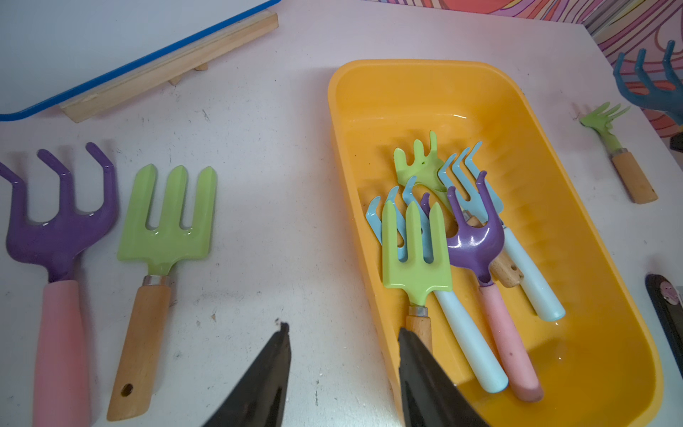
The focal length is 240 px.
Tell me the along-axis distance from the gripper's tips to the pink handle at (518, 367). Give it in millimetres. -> 76 millimetres ahead.
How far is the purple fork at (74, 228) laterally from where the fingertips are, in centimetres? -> My estimate is 22 centimetres to the left.
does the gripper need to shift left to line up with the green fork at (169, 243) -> yes
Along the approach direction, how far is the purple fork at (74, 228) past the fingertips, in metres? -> The purple fork at (74, 228) is 0.11 metres ahead.
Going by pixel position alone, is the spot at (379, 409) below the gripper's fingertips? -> Yes.
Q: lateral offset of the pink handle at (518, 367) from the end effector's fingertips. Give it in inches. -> 7 inches to the right, approximately.
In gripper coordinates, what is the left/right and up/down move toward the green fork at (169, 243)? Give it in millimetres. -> Move 152 millimetres to the left and 32 millimetres down.
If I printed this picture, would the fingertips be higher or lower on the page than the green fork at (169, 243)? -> The fingertips are lower in the picture.
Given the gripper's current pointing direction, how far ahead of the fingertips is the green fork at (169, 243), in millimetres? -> Around 113 millimetres to go.
